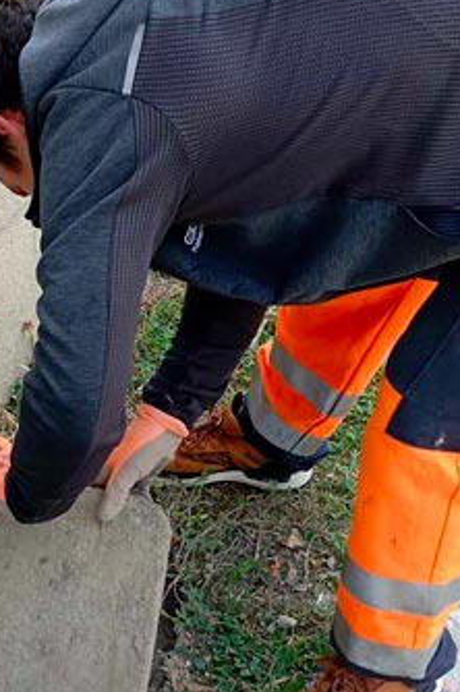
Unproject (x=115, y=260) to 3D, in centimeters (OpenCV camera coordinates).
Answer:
(-14, -10, 152)

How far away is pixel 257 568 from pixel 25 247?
998mm

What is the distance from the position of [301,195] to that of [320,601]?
1045 millimetres

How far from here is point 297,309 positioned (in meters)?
2.54

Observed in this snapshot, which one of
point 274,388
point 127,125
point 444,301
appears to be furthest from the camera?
point 274,388

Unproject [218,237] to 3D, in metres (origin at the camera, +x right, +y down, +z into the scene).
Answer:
(-0.02, -0.16, 1.88)

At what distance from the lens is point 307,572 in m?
2.56

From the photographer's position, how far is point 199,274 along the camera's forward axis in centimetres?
192

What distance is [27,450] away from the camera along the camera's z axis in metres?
1.69

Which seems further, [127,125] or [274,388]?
[274,388]

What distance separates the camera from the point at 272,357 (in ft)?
8.74

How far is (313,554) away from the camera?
2.61m

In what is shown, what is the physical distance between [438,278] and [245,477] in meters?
0.96

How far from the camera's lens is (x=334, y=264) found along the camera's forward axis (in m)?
1.88

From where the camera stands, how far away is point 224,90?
5.06ft

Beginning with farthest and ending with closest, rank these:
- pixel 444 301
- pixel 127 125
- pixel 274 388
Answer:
pixel 274 388 → pixel 444 301 → pixel 127 125

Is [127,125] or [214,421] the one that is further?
[214,421]

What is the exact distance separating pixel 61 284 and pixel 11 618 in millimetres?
806

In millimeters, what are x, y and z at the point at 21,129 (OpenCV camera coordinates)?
(-281, -290, 1680)

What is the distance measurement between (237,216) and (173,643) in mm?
942

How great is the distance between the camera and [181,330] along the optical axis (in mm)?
2294

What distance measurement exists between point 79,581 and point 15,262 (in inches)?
41.5

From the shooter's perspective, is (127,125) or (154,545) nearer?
(127,125)
